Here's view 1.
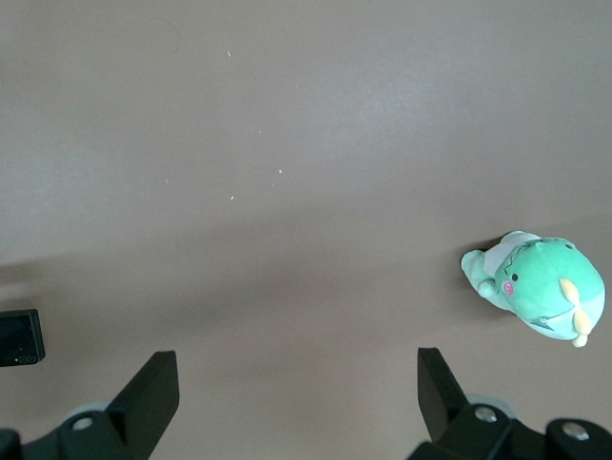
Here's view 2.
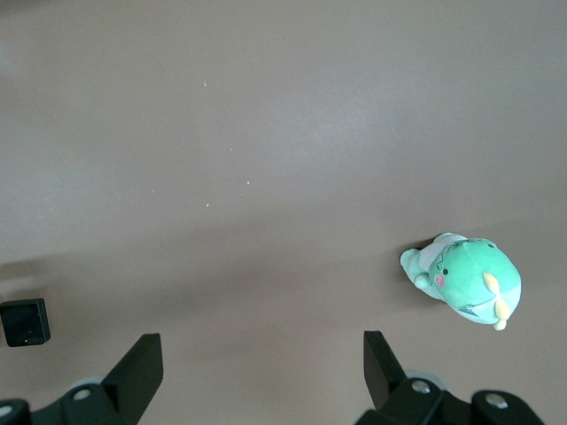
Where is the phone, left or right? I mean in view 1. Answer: Left.
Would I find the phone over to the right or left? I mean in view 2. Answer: Left.
